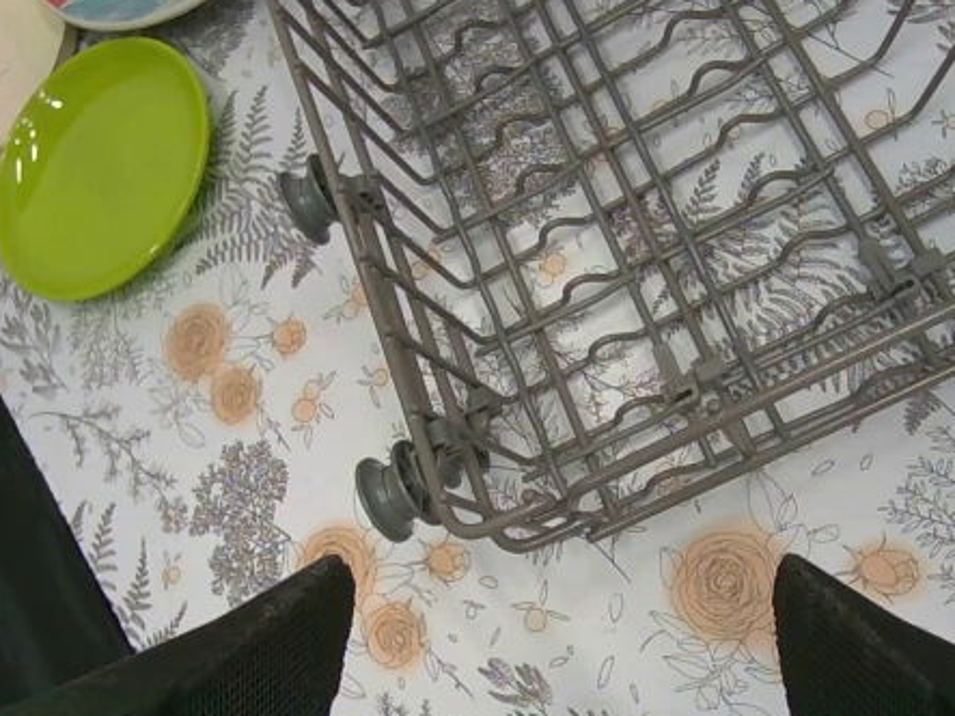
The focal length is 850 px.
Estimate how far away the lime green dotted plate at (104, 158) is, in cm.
45.6
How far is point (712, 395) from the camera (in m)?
0.324
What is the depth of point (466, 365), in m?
0.338
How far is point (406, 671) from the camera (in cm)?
35.2
